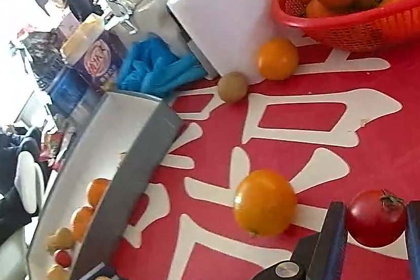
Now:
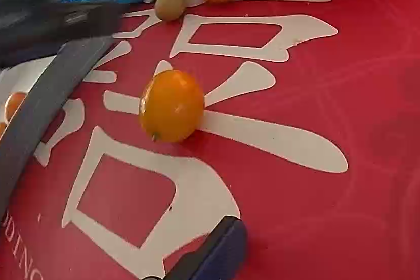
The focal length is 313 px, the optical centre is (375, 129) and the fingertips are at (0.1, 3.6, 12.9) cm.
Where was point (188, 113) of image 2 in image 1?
[281, 209]
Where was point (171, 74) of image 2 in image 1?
[259, 175]
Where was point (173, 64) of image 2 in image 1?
[248, 151]
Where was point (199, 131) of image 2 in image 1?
[293, 225]
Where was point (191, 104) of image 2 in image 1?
[283, 201]
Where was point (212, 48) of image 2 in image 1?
[282, 133]
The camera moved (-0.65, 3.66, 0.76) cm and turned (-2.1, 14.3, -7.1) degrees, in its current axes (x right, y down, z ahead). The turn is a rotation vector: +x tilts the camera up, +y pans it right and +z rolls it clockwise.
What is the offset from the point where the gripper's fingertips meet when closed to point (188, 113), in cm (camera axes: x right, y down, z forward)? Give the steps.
Same point in image 1: (281, 209)
Lens distortion: too large to triangulate
Depth ~ 12.0 cm
Right of the camera ~ -8.3 cm
Down from the camera ~ -0.7 cm
From the fingertips = (right, down, depth) - fingertips = (-8.3, -0.7, 12.0) - (0.1, 3.6, 12.9) = (-8.4, -4.3, -0.9) cm
Would closing now pinch that exact spot? no
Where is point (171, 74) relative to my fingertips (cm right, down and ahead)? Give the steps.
Same point in image 1: (259, 175)
Lens distortion: too large to triangulate
Depth ~ 12.0 cm
Right of the camera ~ -9.4 cm
Down from the camera ~ -2.5 cm
From the fingertips = (right, down, depth) - fingertips = (-9.4, -2.5, 12.0) - (0.1, 3.6, 12.9) = (-9.5, -6.1, -0.9) cm
Would closing now pinch that exact spot? no
